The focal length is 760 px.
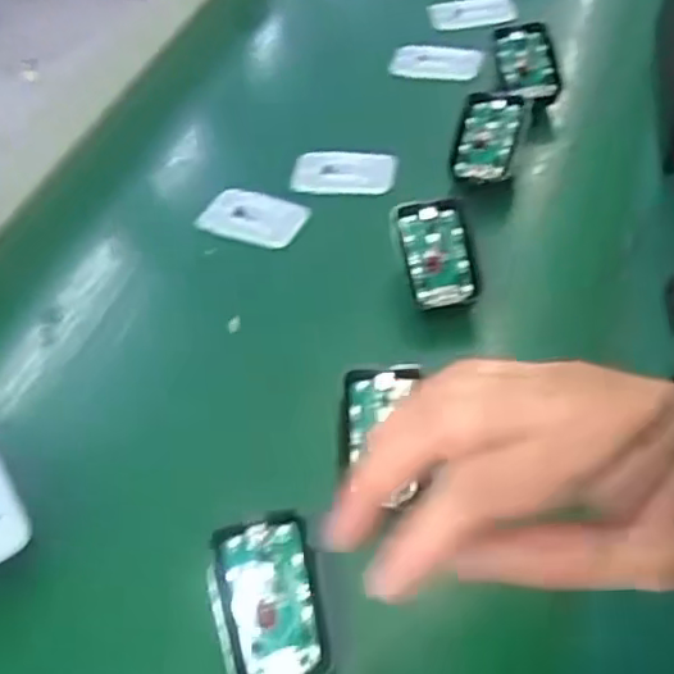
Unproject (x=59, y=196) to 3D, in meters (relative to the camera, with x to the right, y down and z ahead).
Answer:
(-0.203, -0.102, 0.558)

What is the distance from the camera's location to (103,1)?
74.5 cm

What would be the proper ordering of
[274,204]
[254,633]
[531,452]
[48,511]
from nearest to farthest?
[531,452] < [254,633] < [48,511] < [274,204]

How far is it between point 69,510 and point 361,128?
79.9cm

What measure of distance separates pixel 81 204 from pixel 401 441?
1.384 ft

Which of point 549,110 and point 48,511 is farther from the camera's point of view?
point 549,110

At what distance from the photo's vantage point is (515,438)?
216mm

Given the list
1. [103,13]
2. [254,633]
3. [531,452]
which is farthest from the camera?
[103,13]

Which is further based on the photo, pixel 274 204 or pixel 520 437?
pixel 274 204

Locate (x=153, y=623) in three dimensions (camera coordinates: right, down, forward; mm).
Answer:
(-118, 184, 476)

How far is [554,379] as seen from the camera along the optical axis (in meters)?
0.239

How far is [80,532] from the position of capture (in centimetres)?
46.8

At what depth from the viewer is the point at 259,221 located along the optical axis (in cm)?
50.7

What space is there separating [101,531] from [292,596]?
20.7 centimetres

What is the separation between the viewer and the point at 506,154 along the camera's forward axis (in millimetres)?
506

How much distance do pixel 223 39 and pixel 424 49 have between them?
0.756ft

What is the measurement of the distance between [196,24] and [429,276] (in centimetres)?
41.6

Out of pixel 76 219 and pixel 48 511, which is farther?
pixel 76 219

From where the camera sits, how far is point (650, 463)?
215 mm

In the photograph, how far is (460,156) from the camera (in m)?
0.509

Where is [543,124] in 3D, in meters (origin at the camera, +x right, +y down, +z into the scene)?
(0.152, -0.155, 0.574)

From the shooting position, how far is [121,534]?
18.65 inches

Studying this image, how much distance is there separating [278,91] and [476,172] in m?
0.463
